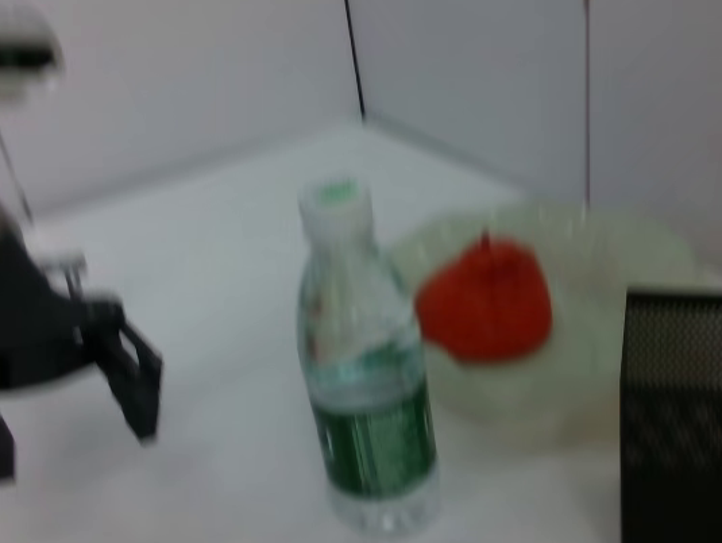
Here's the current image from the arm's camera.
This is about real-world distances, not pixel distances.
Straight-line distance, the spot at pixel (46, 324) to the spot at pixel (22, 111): 0.542 m.
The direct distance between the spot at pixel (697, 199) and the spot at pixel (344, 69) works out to 0.516 m.
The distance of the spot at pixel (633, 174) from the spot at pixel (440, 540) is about 0.341 m.
